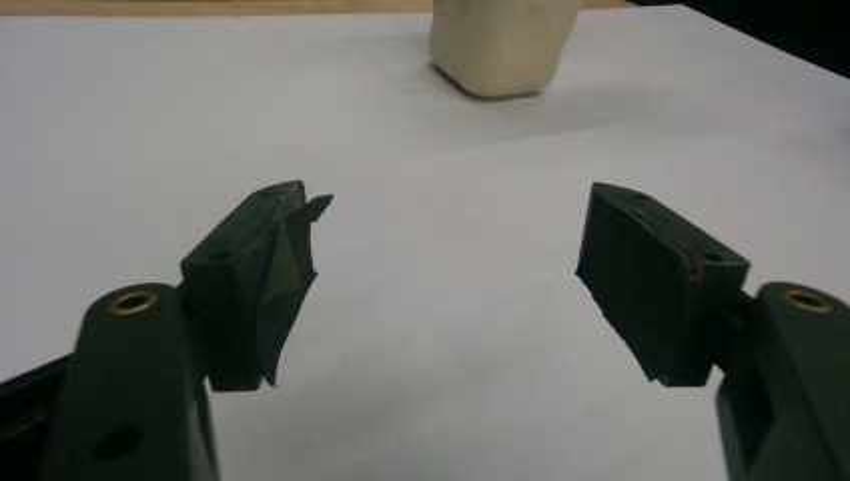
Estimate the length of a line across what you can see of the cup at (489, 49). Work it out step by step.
Real size ~ 9.5 cm
Opposite edges: (430, 49), (562, 49)
Size in the image = 562 - 430 = 132 px
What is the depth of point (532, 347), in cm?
17.2
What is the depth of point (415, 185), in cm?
23.5
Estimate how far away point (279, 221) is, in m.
0.091
